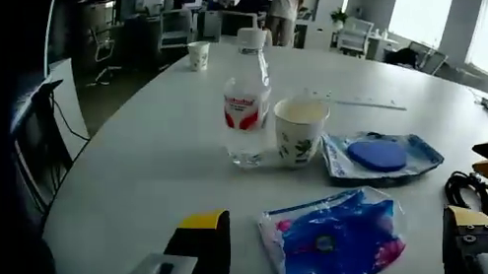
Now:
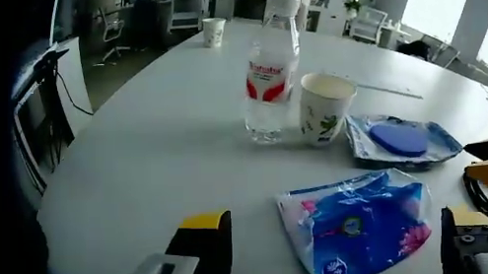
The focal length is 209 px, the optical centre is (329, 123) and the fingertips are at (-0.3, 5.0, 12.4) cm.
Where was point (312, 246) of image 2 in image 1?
[284, 263]
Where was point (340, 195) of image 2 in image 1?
[315, 214]
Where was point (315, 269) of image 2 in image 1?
out of view
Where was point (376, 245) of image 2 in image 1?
[349, 260]
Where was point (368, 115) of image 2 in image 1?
[346, 133]
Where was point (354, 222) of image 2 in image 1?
[325, 239]
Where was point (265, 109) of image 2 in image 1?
[243, 137]
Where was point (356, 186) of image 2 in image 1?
[332, 204]
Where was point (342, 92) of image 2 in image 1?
[314, 116]
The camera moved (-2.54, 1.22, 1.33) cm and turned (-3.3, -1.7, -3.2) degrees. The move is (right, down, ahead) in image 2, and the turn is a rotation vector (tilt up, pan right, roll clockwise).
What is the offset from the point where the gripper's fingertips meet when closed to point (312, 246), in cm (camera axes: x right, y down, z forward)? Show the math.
In image 1: (284, 263)
Lens distortion: too large to triangulate
Depth ≈ 14.2 cm
Right of the camera ≈ -1.3 cm
Down from the camera ≈ 9.6 cm
Offset = (right, down, depth) − fingertips = (-1.3, 9.6, 14.2) − (-0.3, 5.0, 12.4) = (-1.0, 4.6, 1.8) cm
Is that point where the fingertips would close? no
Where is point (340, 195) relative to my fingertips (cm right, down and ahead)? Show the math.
In image 1: (315, 214)
Lens distortion: too large to triangulate
Depth ≈ 19.5 cm
Right of the camera ≈ 1.1 cm
Down from the camera ≈ 7.0 cm
Offset = (right, down, depth) − fingertips = (1.1, 7.0, 19.5) − (-0.3, 5.0, 12.4) = (1.4, 2.0, 7.1) cm
Is that point where the fingertips would close? no
